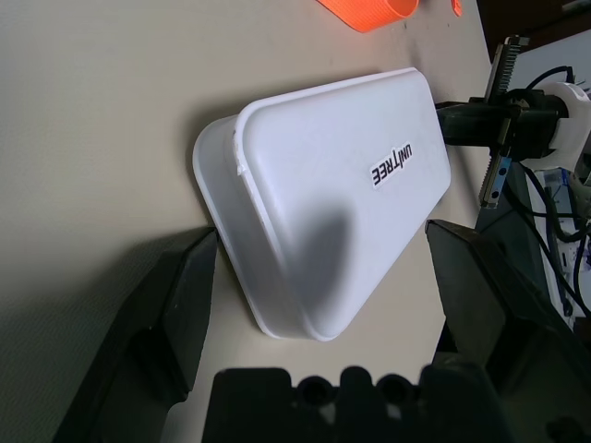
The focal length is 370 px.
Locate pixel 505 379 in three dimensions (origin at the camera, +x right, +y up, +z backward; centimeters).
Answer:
(4.7, -3.6, -8.2)

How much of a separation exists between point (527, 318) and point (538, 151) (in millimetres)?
255

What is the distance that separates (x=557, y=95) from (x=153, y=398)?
33.7 cm

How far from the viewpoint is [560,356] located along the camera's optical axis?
70 millimetres

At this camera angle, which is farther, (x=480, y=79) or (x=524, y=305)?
(x=480, y=79)

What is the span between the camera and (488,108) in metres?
0.274

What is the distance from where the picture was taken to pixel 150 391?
0.265 ft

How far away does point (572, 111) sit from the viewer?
0.268 metres

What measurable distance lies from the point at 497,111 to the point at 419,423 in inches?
10.95

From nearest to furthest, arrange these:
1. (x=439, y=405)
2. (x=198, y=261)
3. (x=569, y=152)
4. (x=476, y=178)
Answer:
(x=439, y=405), (x=198, y=261), (x=569, y=152), (x=476, y=178)

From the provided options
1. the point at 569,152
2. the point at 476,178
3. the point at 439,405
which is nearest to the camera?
the point at 439,405

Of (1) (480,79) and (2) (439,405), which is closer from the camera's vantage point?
(2) (439,405)

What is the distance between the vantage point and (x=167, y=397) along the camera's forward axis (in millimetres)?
88

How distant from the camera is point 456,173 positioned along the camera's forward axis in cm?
39.4

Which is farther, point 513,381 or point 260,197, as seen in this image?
point 260,197

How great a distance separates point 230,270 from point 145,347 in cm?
5.9

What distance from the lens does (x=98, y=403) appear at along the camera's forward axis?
0.063 meters

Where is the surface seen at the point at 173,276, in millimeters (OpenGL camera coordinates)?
(-32, -13, -92)

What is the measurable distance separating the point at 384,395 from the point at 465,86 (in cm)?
52.4

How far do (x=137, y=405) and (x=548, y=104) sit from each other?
0.321 m

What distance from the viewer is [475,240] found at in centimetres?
9.9

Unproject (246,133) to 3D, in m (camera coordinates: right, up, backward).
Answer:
(-0.016, 0.027, -0.109)

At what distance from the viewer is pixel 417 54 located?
33.5 cm
